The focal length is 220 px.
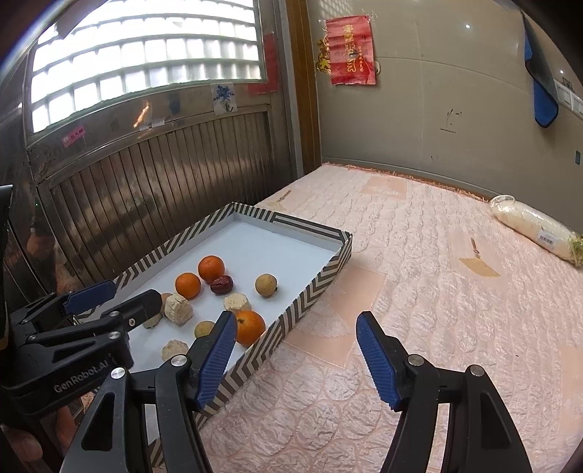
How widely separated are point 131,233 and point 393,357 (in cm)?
46.5

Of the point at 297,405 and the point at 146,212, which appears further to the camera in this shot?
the point at 146,212

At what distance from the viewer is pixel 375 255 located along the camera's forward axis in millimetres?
292

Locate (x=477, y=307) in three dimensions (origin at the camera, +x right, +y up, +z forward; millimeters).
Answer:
(223, -59, 198)

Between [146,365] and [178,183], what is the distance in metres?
0.380

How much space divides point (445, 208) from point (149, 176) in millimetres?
616

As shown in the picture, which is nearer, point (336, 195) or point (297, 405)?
point (297, 405)

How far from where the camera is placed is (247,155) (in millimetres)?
573

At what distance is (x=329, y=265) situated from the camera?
9.20 inches

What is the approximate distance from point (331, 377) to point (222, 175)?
0.518 meters

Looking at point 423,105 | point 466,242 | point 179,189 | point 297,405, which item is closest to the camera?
point 297,405

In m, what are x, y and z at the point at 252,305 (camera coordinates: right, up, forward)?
(-0.044, -0.051, 0.238)

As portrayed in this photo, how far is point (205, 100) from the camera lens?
0.385 meters

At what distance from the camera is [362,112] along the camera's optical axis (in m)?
0.624

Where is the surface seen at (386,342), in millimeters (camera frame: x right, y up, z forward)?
(39, -35, 83)

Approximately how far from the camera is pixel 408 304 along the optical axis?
0.714ft

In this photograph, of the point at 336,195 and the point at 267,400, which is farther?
the point at 336,195

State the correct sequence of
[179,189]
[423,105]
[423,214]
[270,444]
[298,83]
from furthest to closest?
[298,83]
[423,105]
[179,189]
[423,214]
[270,444]

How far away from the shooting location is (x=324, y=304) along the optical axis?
9.18 inches

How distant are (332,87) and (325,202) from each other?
532mm

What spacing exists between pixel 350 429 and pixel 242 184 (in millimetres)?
602

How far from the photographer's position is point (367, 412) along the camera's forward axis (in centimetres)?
13.9

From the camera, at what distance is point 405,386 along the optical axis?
0.200 feet
